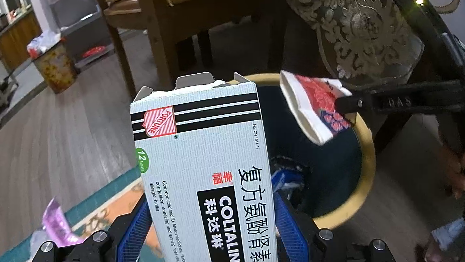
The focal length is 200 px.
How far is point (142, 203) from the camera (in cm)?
10.2
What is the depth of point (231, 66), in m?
0.82
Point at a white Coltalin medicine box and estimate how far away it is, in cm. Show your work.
Position in the image: (201, 153)
Edges: (144, 191), (269, 171)
Size in pixels = sqrt((269 - 144)^2 + (191 - 171)^2) = 127 px
Actual size: about 6.7 cm
Distance from the camera = focal length * actual size / size in pixels = 200 * 6.7 / 127 = 10.6 cm
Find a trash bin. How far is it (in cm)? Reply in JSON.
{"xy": [55, 65], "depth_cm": 79.9}
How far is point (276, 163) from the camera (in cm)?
43.7
